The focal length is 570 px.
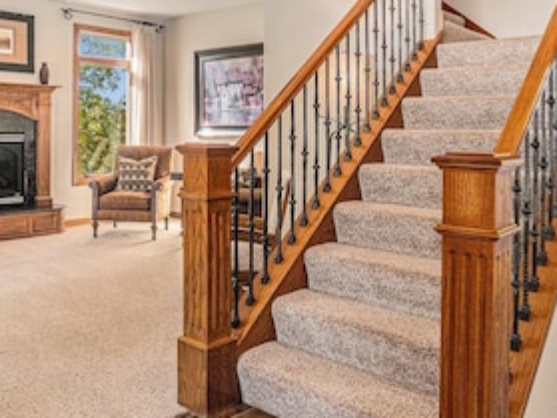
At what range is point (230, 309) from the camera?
2.49 m

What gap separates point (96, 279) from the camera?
4.41 metres

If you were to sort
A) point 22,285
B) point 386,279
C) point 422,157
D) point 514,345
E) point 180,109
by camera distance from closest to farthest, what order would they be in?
point 514,345
point 386,279
point 422,157
point 22,285
point 180,109

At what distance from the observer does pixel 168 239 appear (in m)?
6.02

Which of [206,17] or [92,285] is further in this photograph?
[206,17]

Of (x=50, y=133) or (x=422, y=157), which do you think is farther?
(x=50, y=133)

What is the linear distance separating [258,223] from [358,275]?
2937 mm

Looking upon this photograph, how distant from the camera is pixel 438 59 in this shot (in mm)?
3998

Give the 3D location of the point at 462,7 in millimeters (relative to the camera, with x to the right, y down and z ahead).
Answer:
(1507, -1682, 4676)

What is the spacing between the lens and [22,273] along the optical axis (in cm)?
453

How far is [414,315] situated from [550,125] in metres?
0.97

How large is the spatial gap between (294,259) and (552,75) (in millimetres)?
1380

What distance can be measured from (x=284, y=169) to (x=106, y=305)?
6.59ft

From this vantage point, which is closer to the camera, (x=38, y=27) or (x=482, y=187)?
(x=482, y=187)

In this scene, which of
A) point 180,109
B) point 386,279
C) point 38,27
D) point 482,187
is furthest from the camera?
point 180,109

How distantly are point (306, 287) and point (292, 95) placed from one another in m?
0.94

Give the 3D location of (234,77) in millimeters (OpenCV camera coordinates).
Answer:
(-570, -1685, 7063)

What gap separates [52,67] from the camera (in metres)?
6.47

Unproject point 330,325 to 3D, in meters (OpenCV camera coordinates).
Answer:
(0.20, 0.46, 2.51)

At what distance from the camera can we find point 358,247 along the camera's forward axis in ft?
9.79

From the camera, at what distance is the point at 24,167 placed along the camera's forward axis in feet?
20.5

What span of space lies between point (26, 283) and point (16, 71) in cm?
302

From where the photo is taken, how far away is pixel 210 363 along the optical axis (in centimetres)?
239
